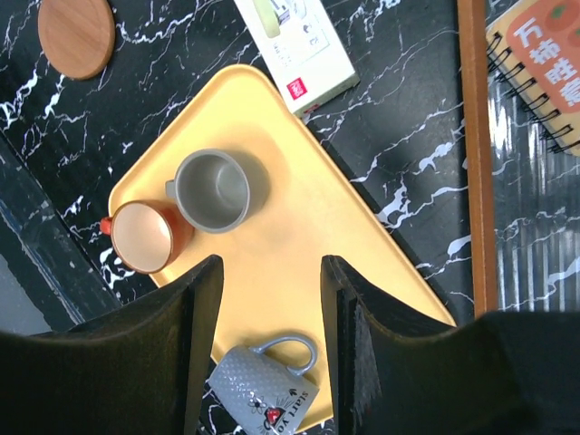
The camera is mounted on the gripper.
What's the 3D distance the spot at pixel 561,169 to the spot at pixel 361,324 in mm? 249
What's the 3D distance the spot at pixel 219,209 to the spot at pixel 140,52 in mm? 169
What's the 3D distance the spot at pixel 235,58 to the spot at pixel 70,18 in mm? 176
Hey, which is nearer the camera, the spot at pixel 361,324 or the spot at pixel 140,52? spot at pixel 361,324
depth of the spot at pixel 219,209
(in mm) 310
So how far away from us is the spot at pixel 70,18 in this picture in mm? 338
Is the spot at pixel 235,58 less than 200mm away from where the picture was taken? (Y/N) N.
Find the distance between the spot at pixel 476,218 and the camera. (in mm) 247
